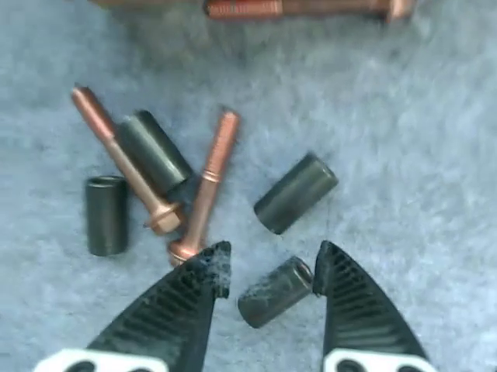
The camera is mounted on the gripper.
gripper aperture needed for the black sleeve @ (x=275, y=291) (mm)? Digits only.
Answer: 17
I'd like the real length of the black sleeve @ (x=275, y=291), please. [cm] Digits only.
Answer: 3.7
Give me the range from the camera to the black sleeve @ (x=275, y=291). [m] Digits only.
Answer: 0.153
